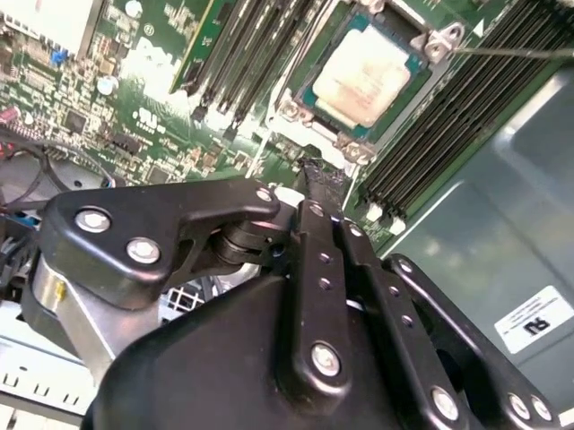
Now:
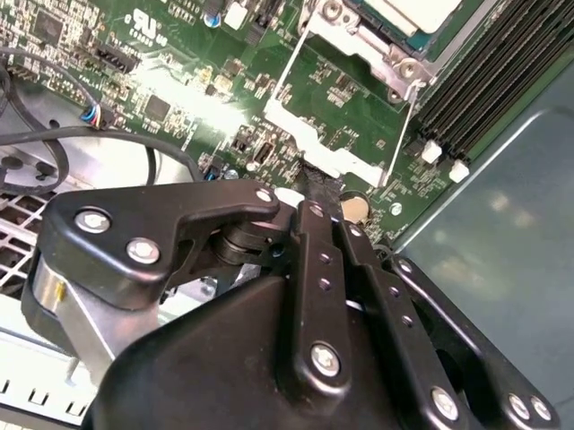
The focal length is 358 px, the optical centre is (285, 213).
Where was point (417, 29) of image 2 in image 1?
[357, 124]
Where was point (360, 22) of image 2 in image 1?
[314, 118]
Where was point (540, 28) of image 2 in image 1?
[456, 120]
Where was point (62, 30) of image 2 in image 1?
[85, 122]
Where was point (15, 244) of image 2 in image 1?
hidden
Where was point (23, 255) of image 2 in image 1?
hidden
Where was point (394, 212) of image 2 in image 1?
hidden
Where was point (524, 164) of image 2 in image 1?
[445, 224]
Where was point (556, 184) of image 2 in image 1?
[461, 246]
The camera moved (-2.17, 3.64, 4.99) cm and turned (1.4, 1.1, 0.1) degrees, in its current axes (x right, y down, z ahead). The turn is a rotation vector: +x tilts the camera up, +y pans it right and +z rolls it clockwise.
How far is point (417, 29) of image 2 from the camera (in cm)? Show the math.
Same point in image 1: (357, 124)
Lens distortion: small
With the camera's turn undone = (357, 124) rotated by (-1.4, -1.1, -0.1) degrees = (349, 133)
Parallax in y = 133 - 29 = 104 px
Pixels from centre = 133 - 213 = -80 px
Depth = (focal length * move down - pixels from centre * move ahead) / parallax = (358 * 3.64 - (-80) * 4.99) / 104 = (1303.12 - (-399.2)) / 104 = 1702.32 / 104 = 16.4 cm
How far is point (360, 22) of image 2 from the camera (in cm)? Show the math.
Same point in image 1: (314, 118)
Lens distortion: small
With the camera's turn undone = (314, 118) rotated by (-1.4, -1.1, -0.1) degrees = (307, 127)
Parallax in y = 127 - 22 = 105 px
Pixels from centre = 127 - 213 = -86 px
Depth = (focal length * move down - pixels from centre * move ahead) / parallax = (358 * 3.64 - (-86) * 4.99) / 105 = (1303.12 - (-429.14)) / 105 = 1732.26 / 105 = 16.5 cm
